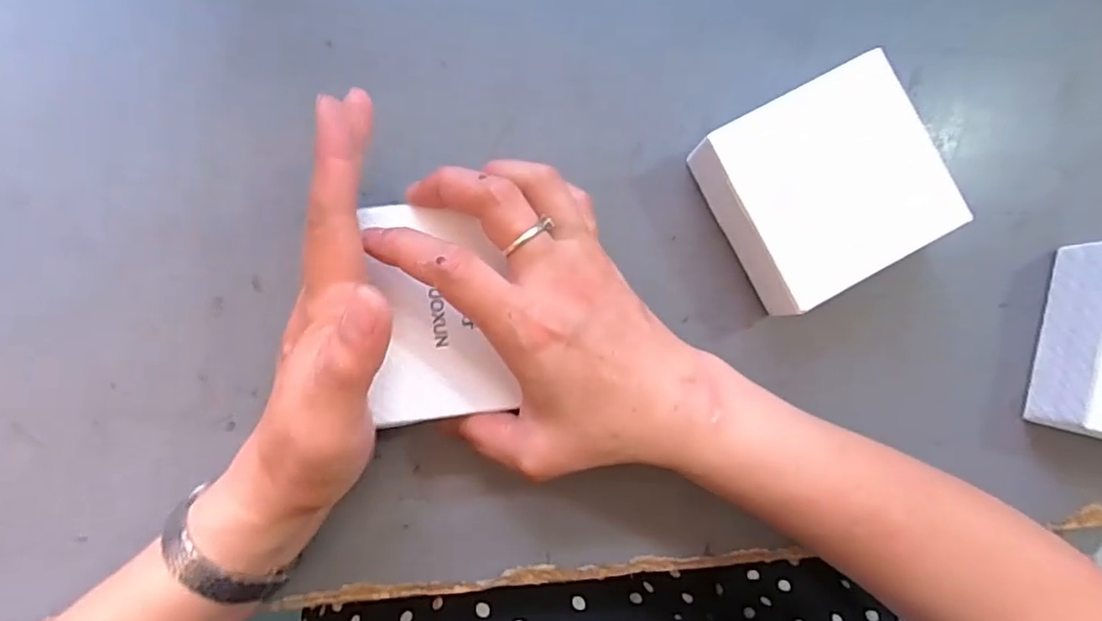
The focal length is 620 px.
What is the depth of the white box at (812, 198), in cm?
29.4
